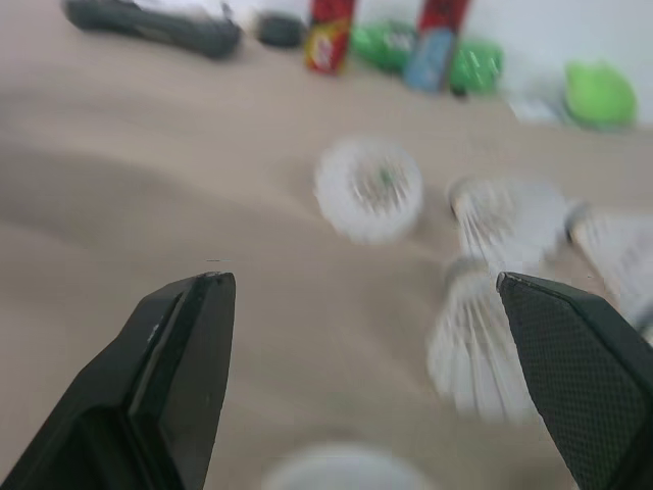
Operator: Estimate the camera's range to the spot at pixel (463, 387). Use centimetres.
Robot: 16.6 centimetres
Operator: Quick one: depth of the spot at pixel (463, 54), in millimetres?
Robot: 532 millimetres
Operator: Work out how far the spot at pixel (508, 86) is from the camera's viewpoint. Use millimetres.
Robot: 563 millimetres
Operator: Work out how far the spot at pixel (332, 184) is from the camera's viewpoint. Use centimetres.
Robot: 26.3 centimetres
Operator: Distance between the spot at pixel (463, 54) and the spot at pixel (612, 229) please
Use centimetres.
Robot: 38.1 centimetres
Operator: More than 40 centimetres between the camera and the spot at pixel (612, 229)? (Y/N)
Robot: N
